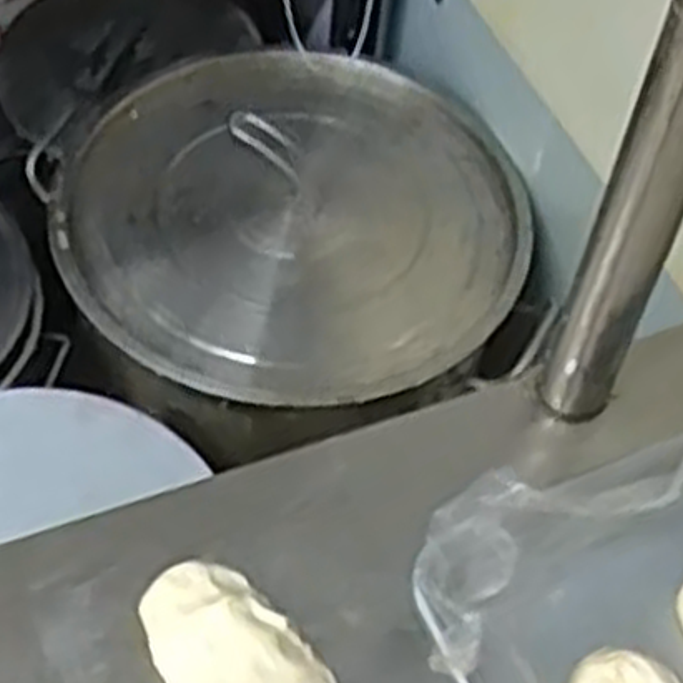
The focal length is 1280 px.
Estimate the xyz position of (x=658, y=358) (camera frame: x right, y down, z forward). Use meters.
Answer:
(0.182, 0.010, 0.737)

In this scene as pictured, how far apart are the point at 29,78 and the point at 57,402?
0.642 metres

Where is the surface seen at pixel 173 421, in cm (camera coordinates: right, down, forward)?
(-15.9, 7.6, 120.7)

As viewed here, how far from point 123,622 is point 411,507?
151 millimetres

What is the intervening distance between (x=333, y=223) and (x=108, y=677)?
756 millimetres

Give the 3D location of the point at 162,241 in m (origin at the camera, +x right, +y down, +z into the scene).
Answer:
(-0.183, -0.101, 1.300)

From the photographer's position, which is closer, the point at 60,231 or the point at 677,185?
the point at 677,185

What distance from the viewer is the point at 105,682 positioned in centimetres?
58.5

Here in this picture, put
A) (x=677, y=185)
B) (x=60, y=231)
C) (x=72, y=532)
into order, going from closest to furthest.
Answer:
(x=677, y=185)
(x=72, y=532)
(x=60, y=231)

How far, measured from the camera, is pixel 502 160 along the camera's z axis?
4.402 feet

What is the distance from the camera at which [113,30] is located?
1.576 meters

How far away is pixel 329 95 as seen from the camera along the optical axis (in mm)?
1404

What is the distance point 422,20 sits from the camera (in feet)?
4.707

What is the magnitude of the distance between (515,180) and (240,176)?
11.30 inches

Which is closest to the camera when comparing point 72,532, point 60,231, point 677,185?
point 677,185

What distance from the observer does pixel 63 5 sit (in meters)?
1.622

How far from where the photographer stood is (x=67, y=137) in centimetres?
137.6

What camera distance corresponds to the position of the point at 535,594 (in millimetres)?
625

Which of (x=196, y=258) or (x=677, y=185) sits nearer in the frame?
(x=677, y=185)

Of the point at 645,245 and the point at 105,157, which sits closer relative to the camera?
the point at 645,245

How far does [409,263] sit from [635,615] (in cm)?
64.6

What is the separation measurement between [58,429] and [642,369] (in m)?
0.622

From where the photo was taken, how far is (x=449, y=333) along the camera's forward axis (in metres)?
1.214
